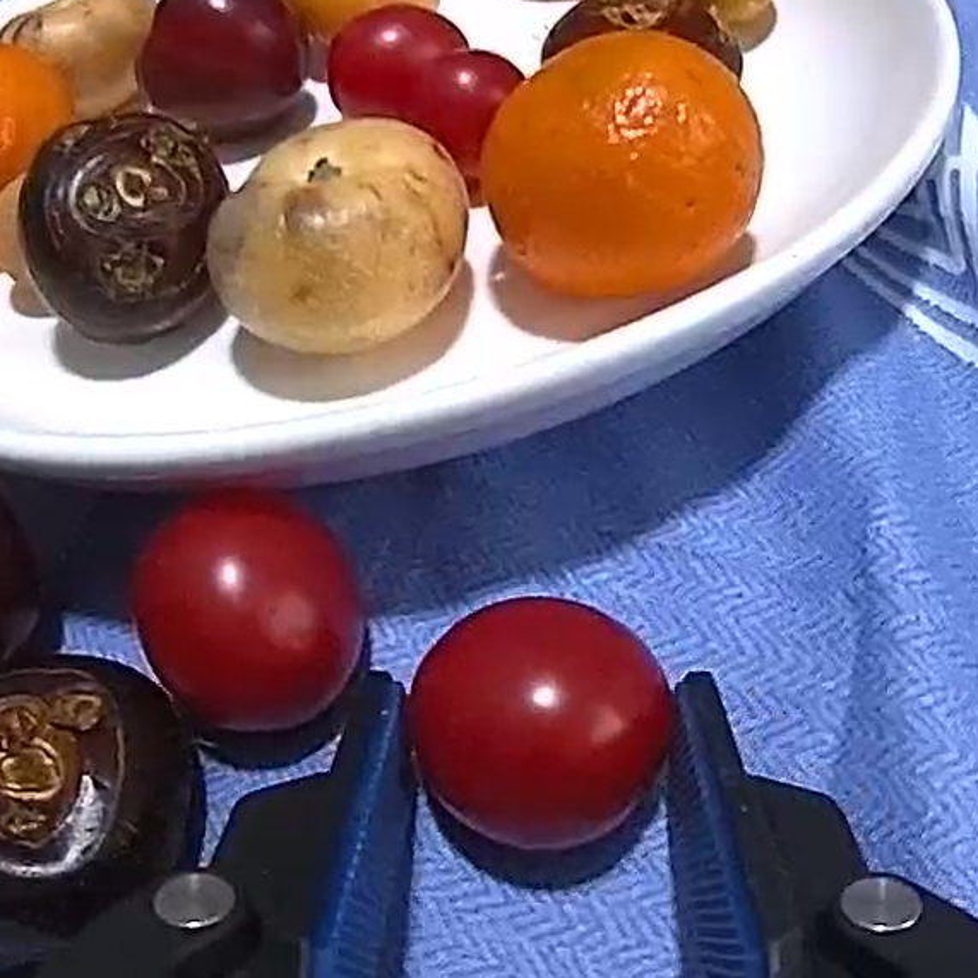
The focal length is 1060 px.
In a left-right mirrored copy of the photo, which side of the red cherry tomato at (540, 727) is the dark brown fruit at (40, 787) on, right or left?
right
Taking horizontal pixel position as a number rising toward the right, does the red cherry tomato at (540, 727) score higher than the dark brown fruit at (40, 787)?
yes
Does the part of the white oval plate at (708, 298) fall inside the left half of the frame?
no
